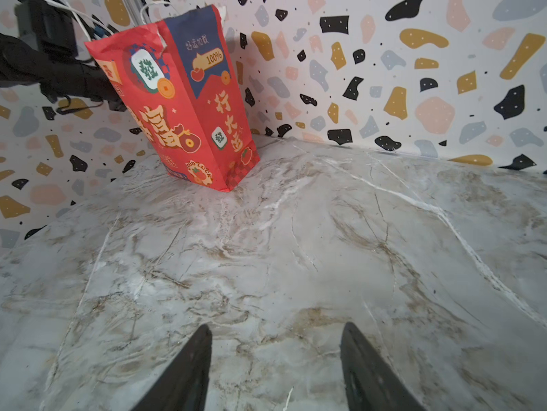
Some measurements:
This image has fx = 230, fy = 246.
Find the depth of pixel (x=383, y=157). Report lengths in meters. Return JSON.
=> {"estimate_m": 0.425}
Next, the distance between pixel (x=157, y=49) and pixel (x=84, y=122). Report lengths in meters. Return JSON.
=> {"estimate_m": 0.427}
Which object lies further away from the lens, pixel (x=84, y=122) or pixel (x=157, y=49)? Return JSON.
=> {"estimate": "pixel (x=84, y=122)"}
